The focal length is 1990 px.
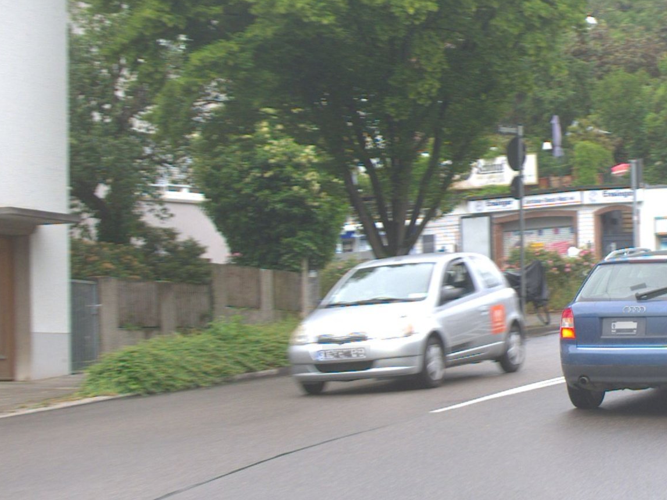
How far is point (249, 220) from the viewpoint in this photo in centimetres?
4295

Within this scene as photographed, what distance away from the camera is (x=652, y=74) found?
2640 inches

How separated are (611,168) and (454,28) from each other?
30.4m

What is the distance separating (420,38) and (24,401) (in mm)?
10468

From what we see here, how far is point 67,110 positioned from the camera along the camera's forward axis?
3017 centimetres

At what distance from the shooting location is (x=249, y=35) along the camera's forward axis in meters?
29.3

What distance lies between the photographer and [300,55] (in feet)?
97.2

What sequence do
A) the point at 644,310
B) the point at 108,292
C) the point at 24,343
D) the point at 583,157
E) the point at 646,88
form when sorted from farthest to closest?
the point at 646,88 > the point at 583,157 > the point at 108,292 > the point at 24,343 > the point at 644,310

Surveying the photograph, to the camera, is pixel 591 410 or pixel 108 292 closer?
pixel 591 410

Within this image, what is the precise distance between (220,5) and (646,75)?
3926 cm

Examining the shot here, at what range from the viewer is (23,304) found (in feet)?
95.8

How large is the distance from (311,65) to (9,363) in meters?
7.07

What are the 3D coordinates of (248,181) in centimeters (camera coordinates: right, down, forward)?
(-181, -144, 4232)

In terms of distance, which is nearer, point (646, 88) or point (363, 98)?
point (363, 98)

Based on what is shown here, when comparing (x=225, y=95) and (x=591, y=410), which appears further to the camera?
(x=225, y=95)

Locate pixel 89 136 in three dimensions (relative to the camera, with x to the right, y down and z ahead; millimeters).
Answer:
(-4201, -1935, 34485)

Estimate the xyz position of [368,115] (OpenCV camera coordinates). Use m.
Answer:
(0.57, -2.14, 32.06)

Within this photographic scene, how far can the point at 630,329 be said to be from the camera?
1667 cm

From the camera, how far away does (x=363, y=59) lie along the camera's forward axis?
1224 inches

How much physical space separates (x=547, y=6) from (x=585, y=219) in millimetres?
32326

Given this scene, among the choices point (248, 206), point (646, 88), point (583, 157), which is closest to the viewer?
point (248, 206)

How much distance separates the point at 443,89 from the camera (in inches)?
1176

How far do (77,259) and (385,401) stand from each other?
1057 cm
